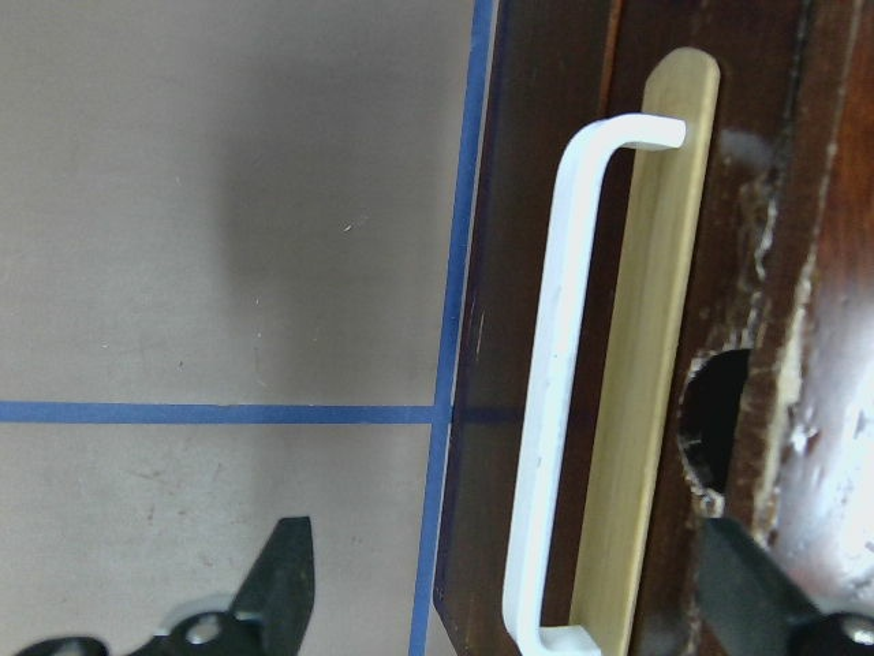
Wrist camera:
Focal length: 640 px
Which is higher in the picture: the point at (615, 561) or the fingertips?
The fingertips.

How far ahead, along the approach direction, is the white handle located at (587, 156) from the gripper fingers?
About 0.024 m.

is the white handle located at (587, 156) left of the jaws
No

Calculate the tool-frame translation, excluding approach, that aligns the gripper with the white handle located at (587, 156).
Right by 0.024 m, up by 0.080 m.

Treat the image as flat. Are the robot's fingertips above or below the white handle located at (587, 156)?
Below.

